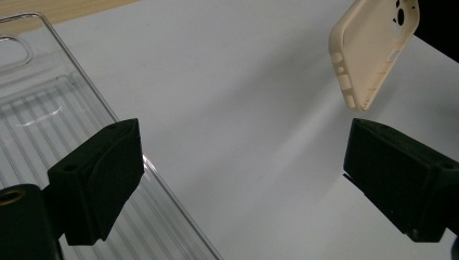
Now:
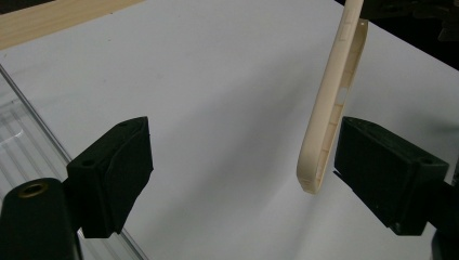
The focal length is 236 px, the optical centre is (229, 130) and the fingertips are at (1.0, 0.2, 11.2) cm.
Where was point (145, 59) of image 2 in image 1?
[182, 46]
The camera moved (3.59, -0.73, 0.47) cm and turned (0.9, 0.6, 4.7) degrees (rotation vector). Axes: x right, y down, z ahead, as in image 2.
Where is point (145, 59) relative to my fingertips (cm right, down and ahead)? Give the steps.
Match in image 1: (182, 46)
Lens distortion: small
Without the rotation = (182, 46) rotated by (-0.9, -0.6, -4.7) degrees = (173, 54)
Shift in x = 173 − 145 = 28 px
Pixels from centre = 173 − 229 = -56 px
Depth = (focal length × move right − pixels from centre × move ahead) / shift = (236 × 3.59 − (-56) × 0.47) / 28 = (847.24 − (-26.32)) / 28 = 873.56 / 28 = 31.2 cm
Right of the camera = (x − centre x) × depth / focal length = (145 − 229) × 31.2 / 236 = -11.1 cm
Down from the camera = (y − centre y) × depth / focal length = (59 − 130) × 31.2 / 236 = -9.4 cm
From the fingertips = (right, down, depth) − fingertips = (-11.1, -9.4, 31.2) − (1.0, 0.2, 11.2) = (-12.1, -9.6, 20.0) cm
If I closed now, would that point be between the fingertips? no
